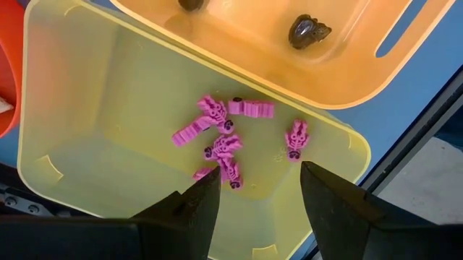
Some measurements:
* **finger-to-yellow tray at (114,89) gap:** 6 in
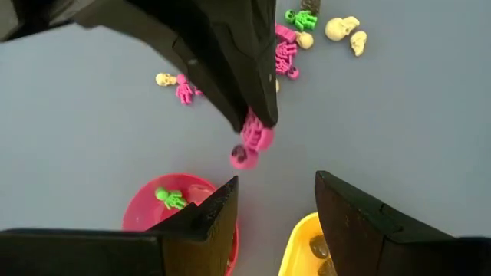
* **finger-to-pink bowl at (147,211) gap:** 8 in
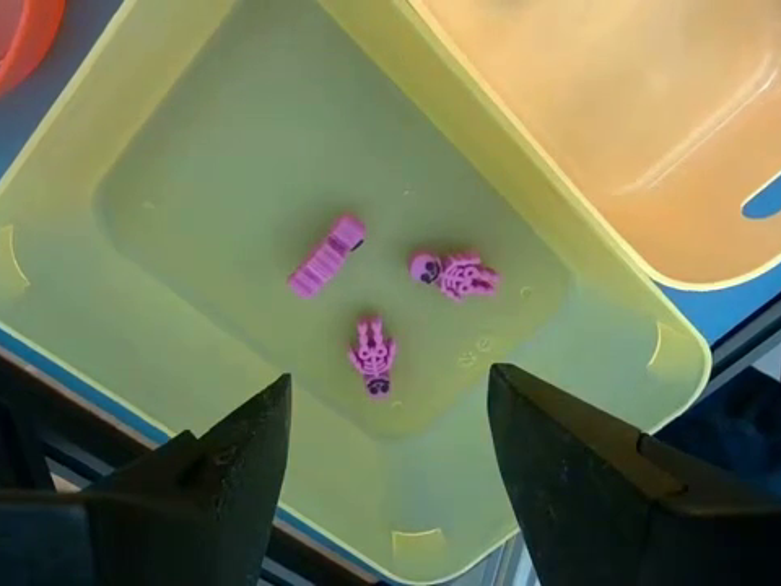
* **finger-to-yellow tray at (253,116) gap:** 5 in
